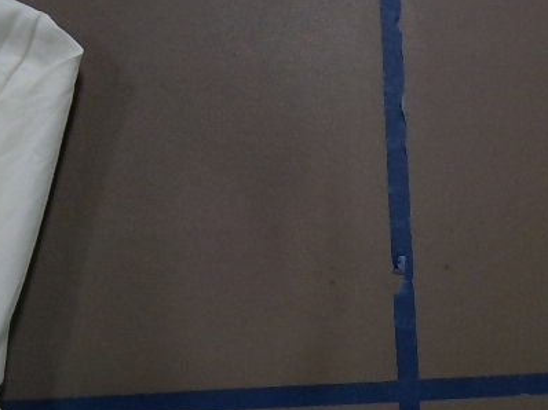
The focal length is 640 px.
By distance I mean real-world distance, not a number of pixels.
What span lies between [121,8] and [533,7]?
19.8 cm

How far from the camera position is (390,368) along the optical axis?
0.976 ft

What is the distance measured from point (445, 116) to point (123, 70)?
0.155 metres

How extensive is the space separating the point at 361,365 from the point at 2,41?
227 millimetres

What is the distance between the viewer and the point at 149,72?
0.302 meters

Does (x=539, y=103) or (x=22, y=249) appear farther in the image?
(x=539, y=103)

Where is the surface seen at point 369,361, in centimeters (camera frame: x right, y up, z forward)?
(4.5, -7.3, 29.7)

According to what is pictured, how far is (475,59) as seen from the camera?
12.35 inches

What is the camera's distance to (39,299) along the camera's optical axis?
29.0cm

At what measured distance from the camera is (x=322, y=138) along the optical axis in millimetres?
305

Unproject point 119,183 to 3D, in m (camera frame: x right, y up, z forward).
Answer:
(-0.073, 0.010, 0.296)

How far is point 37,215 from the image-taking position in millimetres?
289

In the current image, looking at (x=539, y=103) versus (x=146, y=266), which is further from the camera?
(x=539, y=103)

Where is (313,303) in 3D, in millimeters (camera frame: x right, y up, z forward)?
(18, -46, 297)

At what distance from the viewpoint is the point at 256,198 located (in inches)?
11.81

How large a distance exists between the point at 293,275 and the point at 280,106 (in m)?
0.080

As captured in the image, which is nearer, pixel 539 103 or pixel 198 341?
pixel 198 341

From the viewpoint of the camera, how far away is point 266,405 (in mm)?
292

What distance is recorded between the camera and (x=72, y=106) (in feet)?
0.985

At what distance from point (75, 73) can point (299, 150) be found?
110 mm

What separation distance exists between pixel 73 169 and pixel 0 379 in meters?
0.101
